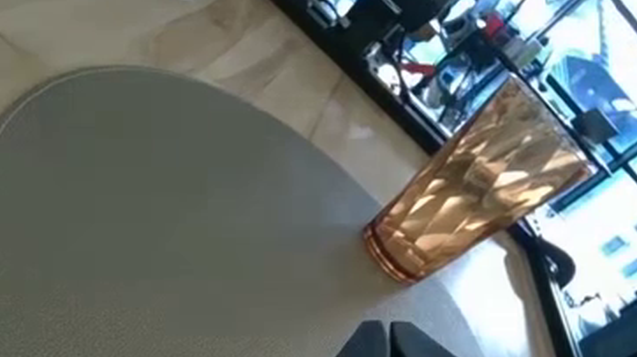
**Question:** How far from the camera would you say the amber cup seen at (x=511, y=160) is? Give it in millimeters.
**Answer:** Approximately 379 millimeters

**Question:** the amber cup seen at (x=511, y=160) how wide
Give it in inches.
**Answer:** Approximately 2.8 inches

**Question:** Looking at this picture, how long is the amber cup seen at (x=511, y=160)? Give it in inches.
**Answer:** Approximately 6.3 inches

